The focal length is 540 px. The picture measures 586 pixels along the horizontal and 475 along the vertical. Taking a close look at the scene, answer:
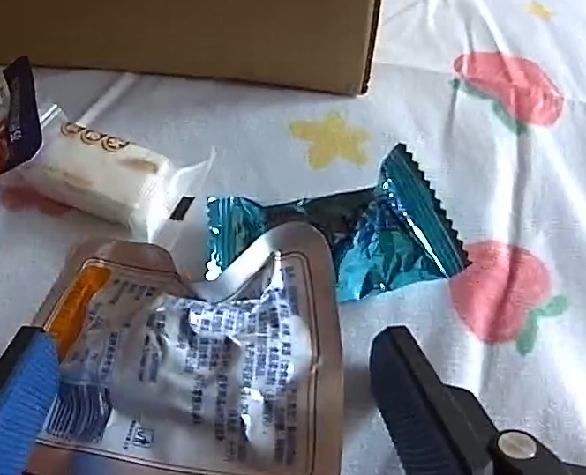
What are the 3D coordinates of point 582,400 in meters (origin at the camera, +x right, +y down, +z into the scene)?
(0.070, 0.039, 0.113)

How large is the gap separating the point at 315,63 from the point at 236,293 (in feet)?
0.281

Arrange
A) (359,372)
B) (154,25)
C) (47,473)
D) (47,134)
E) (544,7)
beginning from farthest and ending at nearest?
(544,7), (154,25), (47,134), (359,372), (47,473)

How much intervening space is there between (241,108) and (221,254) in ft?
0.210

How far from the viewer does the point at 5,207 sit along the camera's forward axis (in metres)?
0.140

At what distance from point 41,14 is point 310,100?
0.317 ft

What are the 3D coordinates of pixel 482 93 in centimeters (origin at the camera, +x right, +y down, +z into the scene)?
(6.8, -4.9, 17.9)

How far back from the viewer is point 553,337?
0.123 metres

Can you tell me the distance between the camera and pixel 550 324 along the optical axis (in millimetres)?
125

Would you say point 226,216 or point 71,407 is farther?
point 226,216

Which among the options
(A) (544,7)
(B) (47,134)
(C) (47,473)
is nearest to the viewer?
(C) (47,473)

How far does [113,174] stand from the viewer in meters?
0.134

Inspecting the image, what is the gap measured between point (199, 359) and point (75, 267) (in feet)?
0.147

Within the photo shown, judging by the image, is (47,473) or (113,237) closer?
(47,473)

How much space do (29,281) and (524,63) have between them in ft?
0.625

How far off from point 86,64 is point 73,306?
10.4 cm

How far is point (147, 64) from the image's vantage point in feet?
0.571

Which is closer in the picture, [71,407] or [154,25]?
[71,407]

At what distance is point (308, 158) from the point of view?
0.156 metres

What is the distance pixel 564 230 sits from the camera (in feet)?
0.471

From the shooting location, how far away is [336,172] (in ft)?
0.502

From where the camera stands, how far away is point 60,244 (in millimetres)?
134

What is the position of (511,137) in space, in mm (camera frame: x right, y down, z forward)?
(72, -31, 166)
